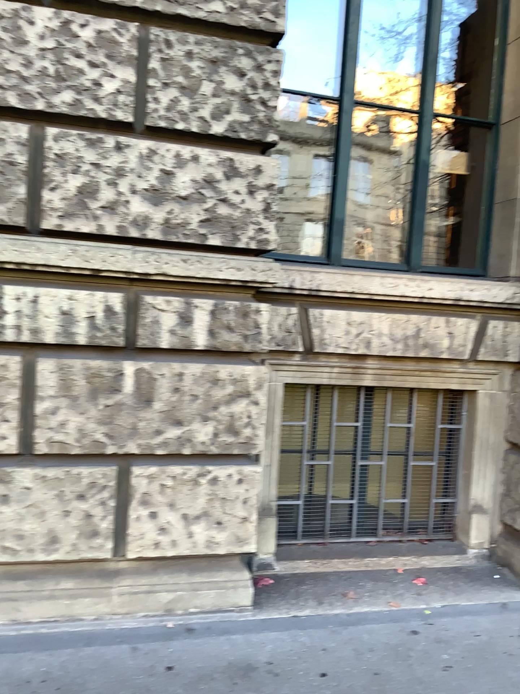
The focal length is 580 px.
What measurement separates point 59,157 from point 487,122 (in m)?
2.76

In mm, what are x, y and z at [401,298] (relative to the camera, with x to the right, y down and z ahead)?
(817, -237, 3314)

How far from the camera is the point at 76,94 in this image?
8.43ft

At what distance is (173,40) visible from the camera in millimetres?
2641

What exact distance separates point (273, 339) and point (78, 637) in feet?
5.46

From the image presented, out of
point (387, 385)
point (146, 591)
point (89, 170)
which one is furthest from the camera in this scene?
point (387, 385)

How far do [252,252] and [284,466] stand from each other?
1371 millimetres

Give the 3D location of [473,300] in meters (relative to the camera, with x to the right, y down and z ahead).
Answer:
(1.28, -0.23, 3.43)

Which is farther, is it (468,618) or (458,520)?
(458,520)

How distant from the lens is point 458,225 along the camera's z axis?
384cm

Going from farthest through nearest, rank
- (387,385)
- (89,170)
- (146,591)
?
(387,385), (146,591), (89,170)

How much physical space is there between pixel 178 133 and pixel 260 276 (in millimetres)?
776

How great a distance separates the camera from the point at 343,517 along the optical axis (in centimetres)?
360

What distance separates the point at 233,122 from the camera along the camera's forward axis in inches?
108

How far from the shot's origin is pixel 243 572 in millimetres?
2959

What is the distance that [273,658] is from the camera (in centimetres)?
254

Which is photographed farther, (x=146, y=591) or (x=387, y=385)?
(x=387, y=385)

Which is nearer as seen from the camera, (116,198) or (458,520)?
(116,198)

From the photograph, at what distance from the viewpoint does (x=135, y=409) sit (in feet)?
8.93

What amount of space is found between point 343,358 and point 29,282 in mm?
1734

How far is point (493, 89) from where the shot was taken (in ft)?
12.3

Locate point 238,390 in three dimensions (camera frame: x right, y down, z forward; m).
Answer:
(-0.10, 0.25, 2.83)

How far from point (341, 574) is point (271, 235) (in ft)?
6.43
